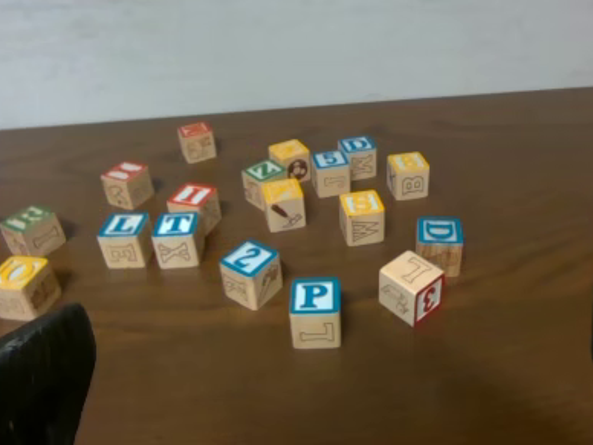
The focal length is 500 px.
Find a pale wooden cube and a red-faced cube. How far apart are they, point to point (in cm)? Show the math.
Pale wooden cube: pixel (249, 268), depth: about 32.3 cm
Red-faced cube: pixel (410, 277), depth: about 31.0 cm
Gap in the image plane: about 10.3 cm
Depth gap = 32.3 - 31.0 = 1.3 cm
Distance = sqrt(gap in the image plane^2 + depth gap^2) = sqrt(10.3^2 + 1.3^2) = 10.4 cm
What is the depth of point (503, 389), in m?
0.274
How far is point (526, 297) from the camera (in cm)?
33.2
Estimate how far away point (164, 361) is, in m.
0.299
